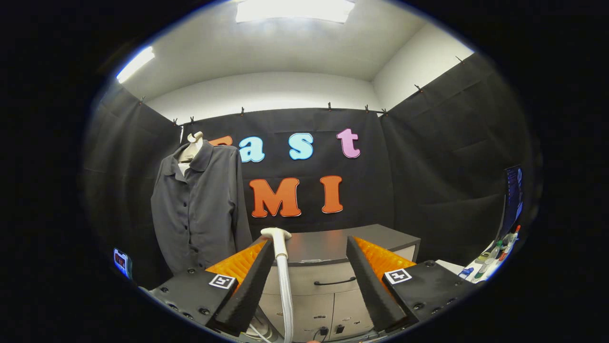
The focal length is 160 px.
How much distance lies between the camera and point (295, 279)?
1.234 ft

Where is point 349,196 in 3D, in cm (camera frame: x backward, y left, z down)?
(-123.6, -33.5, 18.1)

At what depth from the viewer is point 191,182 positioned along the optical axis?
47.1 cm

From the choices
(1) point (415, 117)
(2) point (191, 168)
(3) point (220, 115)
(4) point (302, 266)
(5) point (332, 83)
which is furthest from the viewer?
(5) point (332, 83)

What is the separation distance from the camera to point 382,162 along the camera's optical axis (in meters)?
1.319

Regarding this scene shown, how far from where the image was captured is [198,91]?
1.606 metres

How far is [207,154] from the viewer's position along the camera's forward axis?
0.502 meters

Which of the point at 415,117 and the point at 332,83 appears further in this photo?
the point at 332,83

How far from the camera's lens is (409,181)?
1151mm

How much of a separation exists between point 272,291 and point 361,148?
1338 millimetres

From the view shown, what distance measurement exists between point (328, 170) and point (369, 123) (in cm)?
72.5

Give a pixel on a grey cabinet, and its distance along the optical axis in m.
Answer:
(333, 266), 0.389 m

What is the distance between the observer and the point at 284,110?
4.319 ft

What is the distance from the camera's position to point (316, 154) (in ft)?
4.132

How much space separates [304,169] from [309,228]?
530 millimetres

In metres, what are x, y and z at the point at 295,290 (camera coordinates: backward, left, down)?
(-0.368, 0.041, 0.410)

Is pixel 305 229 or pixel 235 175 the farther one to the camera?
pixel 305 229

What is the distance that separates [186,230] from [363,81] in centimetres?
310.1
